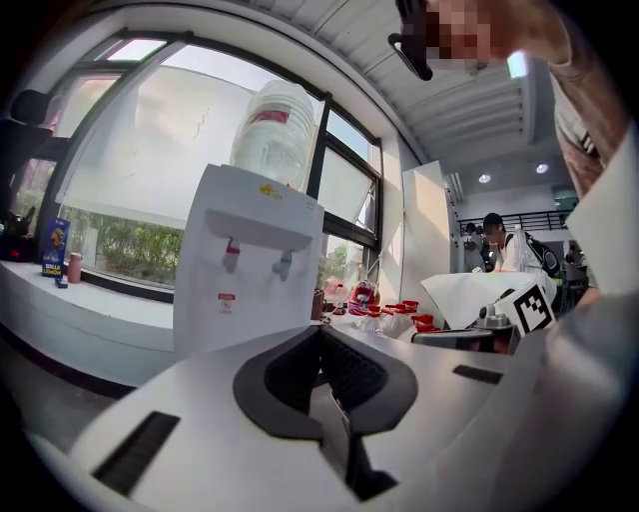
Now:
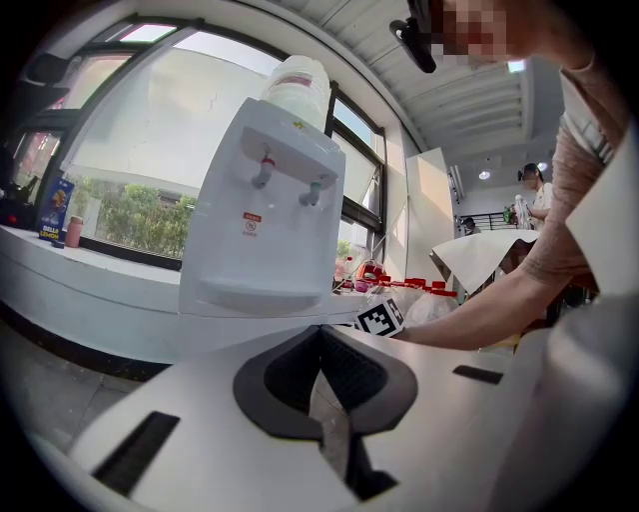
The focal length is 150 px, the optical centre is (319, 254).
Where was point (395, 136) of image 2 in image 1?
[392, 147]
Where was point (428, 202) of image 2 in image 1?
[425, 219]
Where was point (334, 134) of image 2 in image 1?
[328, 150]
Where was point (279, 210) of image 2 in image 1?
[252, 285]
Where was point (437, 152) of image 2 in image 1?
[435, 165]
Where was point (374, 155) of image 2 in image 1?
[370, 169]
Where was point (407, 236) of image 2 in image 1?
[403, 255]
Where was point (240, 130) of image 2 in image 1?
[201, 213]
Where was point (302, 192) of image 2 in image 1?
[274, 261]
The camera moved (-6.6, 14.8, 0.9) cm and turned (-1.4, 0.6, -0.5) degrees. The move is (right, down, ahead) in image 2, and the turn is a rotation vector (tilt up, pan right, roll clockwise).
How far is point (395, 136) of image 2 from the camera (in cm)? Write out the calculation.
In image 1: (392, 147)
Lens distortion: too large to triangulate
Depth ≈ 152.6 cm
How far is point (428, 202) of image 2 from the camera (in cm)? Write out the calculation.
In image 1: (425, 219)
Lens distortion: too large to triangulate
Depth ≈ 117.6 cm
